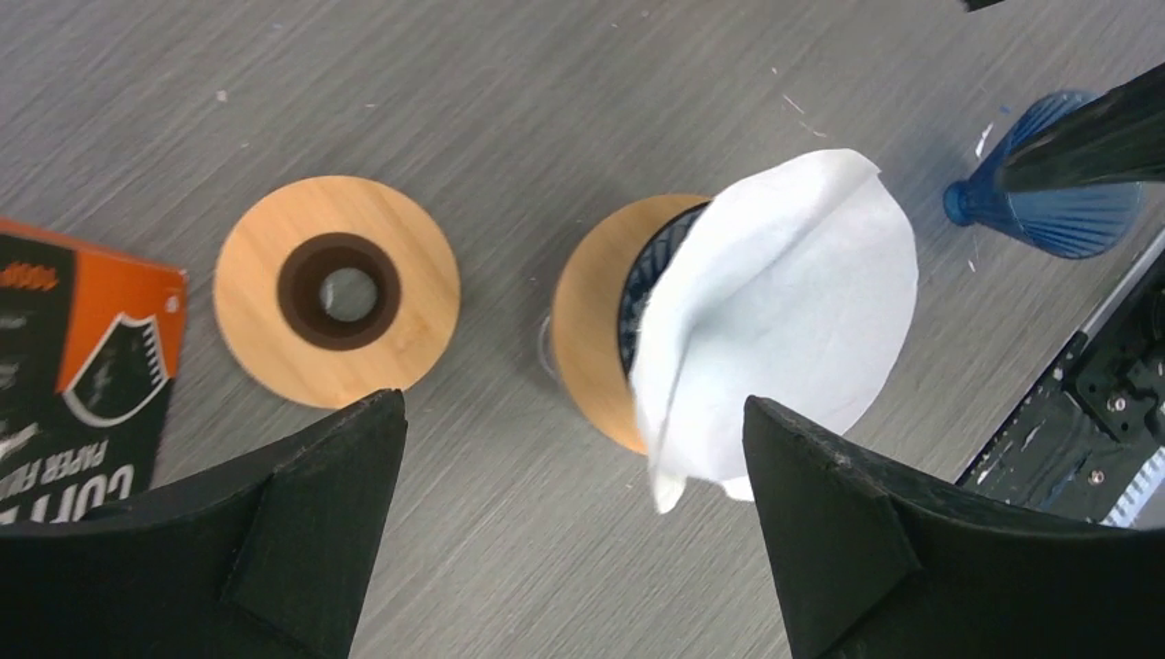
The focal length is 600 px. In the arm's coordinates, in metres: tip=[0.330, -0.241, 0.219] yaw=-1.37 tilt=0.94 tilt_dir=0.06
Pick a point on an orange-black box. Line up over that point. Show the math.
Orange-black box: pixel (91, 301)
Where the gripper would land: (510, 383)
Error right in the picture ≈ -0.172 m
Error up in the picture ≈ 0.035 m
Picture right, in the arm's axes = (cos(yaw), sin(yaw)) = (cos(-1.37), sin(-1.37)) = (0.199, -0.980)
Picture up, in the arm's axes = (-sin(yaw), cos(yaw)) = (0.980, 0.199)
Move = error right · picture right + error up · picture up = -0.172 · (0.199, -0.980) + 0.035 · (0.980, 0.199) = (0.000, 0.176) m
Goal = tip + move = (0.330, -0.241) + (0.000, 0.176) = (0.330, -0.065) m
Length of the move = √(0.000² + 0.176²) = 0.176 m
Lined up before moving (within 0.02 m)? 0.176 ≥ 0.02, so no
